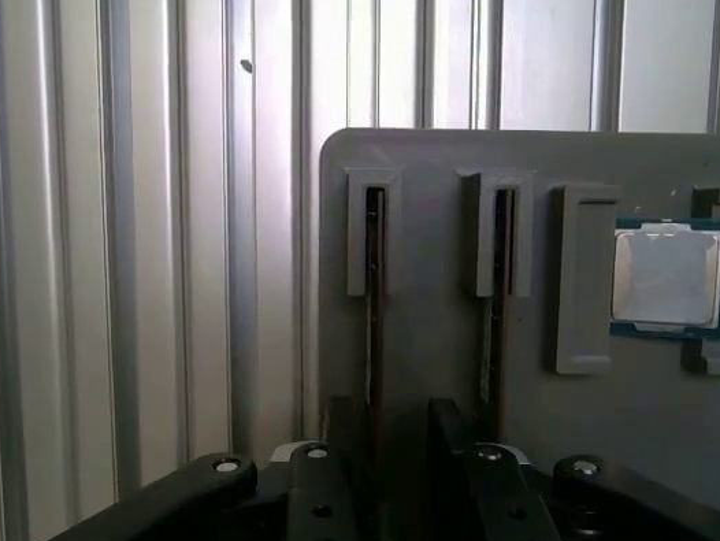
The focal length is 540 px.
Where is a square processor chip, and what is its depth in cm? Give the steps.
Pixel: (672, 265)
Opposite edges: (669, 338), (675, 219)
Size in the image = √((675 − 669)² + (338 − 219)²) = 119 px
True size ≈ 3.7 cm
Depth = focal length × true size ÷ size in the image = 540 × 3.7 ÷ 119 = 16.8 cm
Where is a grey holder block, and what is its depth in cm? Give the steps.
Pixel: (587, 203)
Opposite edges: (583, 375), (591, 183)
Size in the image = √((591 − 583)² + (375 − 183)²) = 192 px
True size ≈ 5.9 cm
Depth = focal length × true size ÷ size in the image = 540 × 5.9 ÷ 192 = 16.6 cm
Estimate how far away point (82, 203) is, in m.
0.177
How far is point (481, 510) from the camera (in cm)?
9.1
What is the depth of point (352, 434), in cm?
13.2
